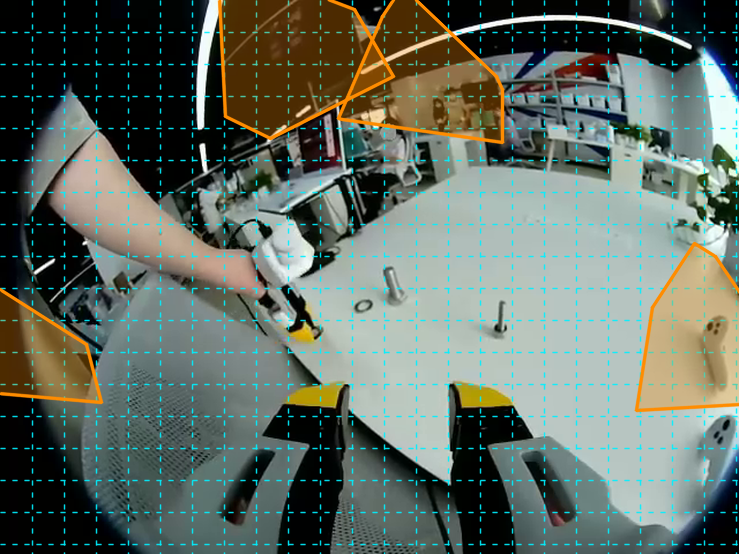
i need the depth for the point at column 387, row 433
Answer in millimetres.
I'd say 237 mm.
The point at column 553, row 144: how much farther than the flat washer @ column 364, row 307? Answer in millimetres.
by 1651 mm
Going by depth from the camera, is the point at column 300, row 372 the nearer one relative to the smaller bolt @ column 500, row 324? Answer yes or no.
No
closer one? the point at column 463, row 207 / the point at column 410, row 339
The point at column 410, row 339 is nearer.
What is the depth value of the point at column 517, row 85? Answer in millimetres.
3377 mm.
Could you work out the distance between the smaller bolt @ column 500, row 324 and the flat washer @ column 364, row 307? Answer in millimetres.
About 238 mm.
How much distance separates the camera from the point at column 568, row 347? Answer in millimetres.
Somewhere near 248 mm.
